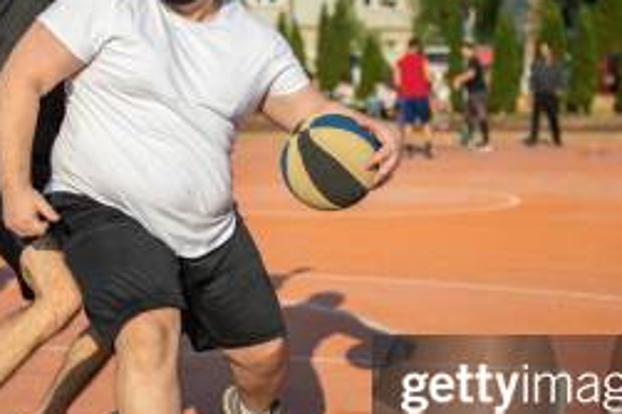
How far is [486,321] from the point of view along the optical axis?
8.23 m

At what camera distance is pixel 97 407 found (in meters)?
6.33

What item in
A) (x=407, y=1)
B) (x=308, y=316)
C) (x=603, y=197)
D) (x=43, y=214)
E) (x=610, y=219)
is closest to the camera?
(x=43, y=214)

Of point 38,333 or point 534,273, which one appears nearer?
point 38,333

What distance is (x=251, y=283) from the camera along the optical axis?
4.53 meters

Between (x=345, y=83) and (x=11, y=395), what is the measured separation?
48.1 meters

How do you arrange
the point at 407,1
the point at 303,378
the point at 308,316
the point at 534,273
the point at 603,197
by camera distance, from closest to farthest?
the point at 303,378, the point at 308,316, the point at 534,273, the point at 603,197, the point at 407,1

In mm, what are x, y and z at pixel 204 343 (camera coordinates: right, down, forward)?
(-358, 458, 4689)

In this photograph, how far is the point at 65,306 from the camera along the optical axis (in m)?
4.38

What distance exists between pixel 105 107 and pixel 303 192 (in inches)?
33.9

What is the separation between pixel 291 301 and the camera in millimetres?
9150

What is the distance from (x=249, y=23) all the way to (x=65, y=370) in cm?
145

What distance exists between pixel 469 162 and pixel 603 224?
10404 millimetres

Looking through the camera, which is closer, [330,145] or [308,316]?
[330,145]

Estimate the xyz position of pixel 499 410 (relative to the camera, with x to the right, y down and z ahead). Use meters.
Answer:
(0.83, 0.89, 6.20)

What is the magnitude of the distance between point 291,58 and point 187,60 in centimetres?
37

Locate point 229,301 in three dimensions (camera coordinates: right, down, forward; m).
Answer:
(-0.26, 0.30, 4.50)

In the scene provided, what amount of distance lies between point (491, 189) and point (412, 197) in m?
1.58

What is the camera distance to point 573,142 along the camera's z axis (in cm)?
3085

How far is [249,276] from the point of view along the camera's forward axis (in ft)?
14.9

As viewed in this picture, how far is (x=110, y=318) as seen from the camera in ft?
13.4

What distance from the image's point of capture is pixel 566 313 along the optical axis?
334 inches
